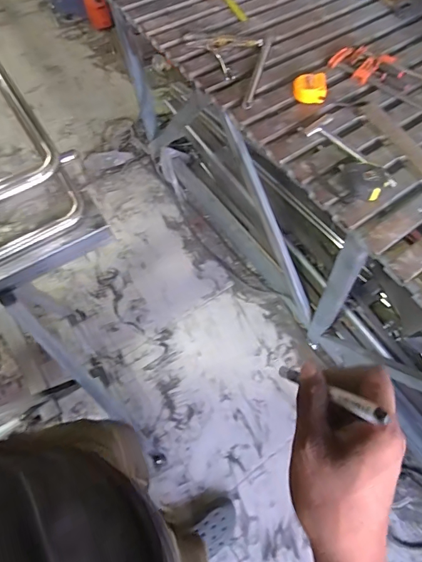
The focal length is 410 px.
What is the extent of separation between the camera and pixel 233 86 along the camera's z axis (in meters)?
1.011

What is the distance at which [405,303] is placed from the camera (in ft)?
4.543

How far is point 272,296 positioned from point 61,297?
866 mm

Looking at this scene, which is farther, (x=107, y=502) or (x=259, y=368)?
(x=259, y=368)

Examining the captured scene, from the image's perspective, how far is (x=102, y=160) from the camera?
1992 mm

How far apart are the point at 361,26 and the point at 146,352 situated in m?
1.338

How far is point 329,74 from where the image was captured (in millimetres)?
993

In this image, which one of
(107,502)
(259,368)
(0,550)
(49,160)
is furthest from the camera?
(259,368)

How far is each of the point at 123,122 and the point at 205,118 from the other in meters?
0.524

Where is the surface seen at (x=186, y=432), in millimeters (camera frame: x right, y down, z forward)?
(-72, 507, 1481)

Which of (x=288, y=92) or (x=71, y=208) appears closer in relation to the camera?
(x=71, y=208)

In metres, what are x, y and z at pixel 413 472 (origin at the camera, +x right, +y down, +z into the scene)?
(0.692, 0.640, 1.371)

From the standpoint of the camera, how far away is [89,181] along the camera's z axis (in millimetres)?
1999

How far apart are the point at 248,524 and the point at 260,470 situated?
0.152 meters

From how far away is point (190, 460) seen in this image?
1.442m

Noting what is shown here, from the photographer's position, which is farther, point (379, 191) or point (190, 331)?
point (190, 331)

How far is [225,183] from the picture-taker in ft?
5.911

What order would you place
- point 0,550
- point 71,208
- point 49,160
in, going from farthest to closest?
point 71,208 → point 49,160 → point 0,550

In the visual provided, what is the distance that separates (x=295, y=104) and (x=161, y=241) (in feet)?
3.239

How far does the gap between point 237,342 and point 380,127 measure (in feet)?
3.211

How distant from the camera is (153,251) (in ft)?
5.949

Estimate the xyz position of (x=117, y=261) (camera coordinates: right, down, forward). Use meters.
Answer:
(-0.389, -0.099, 1.817)

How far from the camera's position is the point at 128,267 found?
179.5 centimetres
